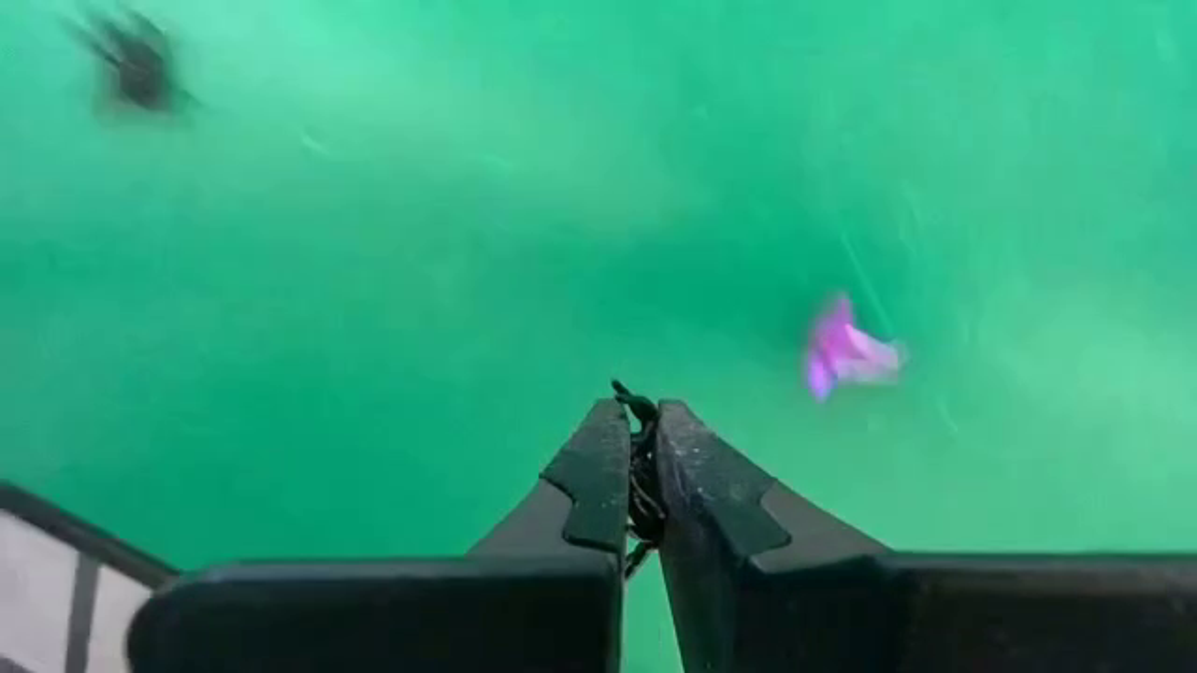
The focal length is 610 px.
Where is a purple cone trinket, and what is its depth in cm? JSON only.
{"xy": [846, 350], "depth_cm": 15.1}
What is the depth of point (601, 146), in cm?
15.3
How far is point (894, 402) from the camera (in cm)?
15.2
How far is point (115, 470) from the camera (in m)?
0.221
